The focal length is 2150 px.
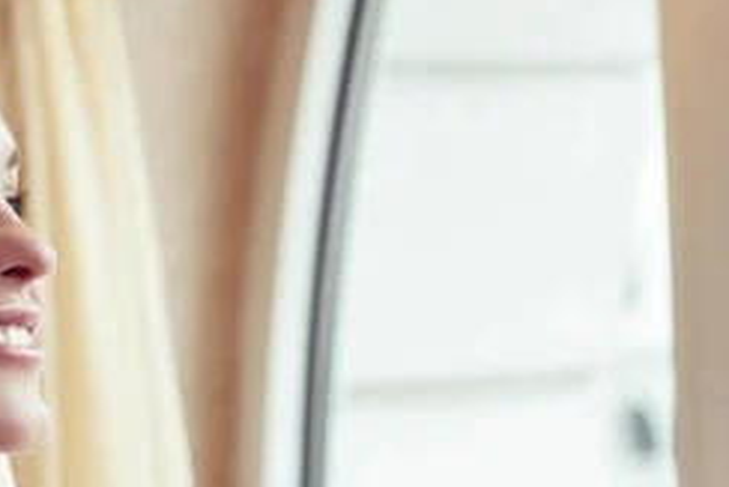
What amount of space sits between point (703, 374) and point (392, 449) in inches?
32.1

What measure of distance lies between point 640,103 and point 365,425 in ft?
1.63

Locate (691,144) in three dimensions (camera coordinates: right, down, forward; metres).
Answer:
(0.25, -0.08, 1.68)

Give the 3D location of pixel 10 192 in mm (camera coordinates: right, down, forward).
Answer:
(-235, -34, 1427)

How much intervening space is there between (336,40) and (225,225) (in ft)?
0.77

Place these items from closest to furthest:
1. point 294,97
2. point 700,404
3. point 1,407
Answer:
1. point 1,407
2. point 700,404
3. point 294,97

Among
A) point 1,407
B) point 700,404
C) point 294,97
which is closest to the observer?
point 1,407

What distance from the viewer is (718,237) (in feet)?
5.42

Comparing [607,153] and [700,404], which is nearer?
[700,404]

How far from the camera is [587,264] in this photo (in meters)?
2.41

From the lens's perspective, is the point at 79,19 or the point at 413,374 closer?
the point at 79,19

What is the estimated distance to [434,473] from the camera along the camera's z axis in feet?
8.08

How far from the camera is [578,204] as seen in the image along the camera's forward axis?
2.43 meters

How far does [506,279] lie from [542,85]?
0.23 meters

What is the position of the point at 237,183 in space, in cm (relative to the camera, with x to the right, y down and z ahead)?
(-14, -7, 235)

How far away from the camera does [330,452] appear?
93.5 inches

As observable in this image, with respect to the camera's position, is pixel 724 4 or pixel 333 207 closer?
pixel 724 4

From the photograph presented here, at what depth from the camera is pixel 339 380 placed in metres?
2.39

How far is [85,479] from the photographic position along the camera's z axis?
1.85m

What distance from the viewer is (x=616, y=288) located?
2357mm

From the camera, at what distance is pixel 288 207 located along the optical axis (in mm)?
2310

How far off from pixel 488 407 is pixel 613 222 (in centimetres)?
28

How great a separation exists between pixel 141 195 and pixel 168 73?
42cm
